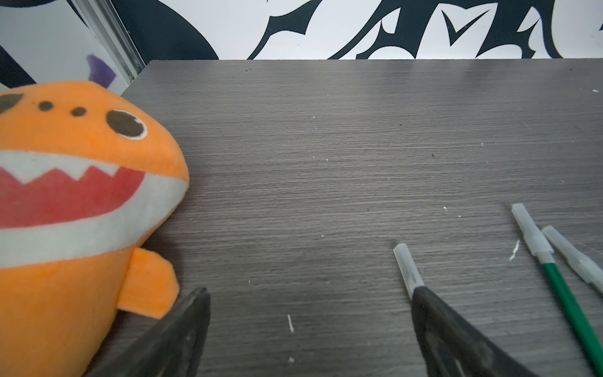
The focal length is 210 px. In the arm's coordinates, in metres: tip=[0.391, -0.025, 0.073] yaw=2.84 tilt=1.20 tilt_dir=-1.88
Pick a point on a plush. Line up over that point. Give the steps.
Plush: at (65, 195)
Going straight down, the gripper lands at: (306, 326)
Error right in the image ~ -0.125 m
Error up in the image ~ 0.042 m
Image right, in the arm's axes = (cos(yaw), sin(yaw)) = (cos(2.84), sin(2.84)) = (-0.955, 0.297)
Image up, in the arm's axes = (-sin(yaw), cos(yaw)) = (-0.297, -0.955)
Move = error right * image right + error up * image up = -0.125 * (-0.955, 0.297) + 0.042 * (-0.297, -0.955) = (0.107, -0.077) m
Target = tip + move = (0.391, -0.025) + (0.107, -0.077) = (0.498, -0.102) m
Length of the move = sqrt(0.107**2 + (-0.077)**2) = 0.132 m
Already lined up (within 0.02 m)? 0.132 >= 0.02, so no
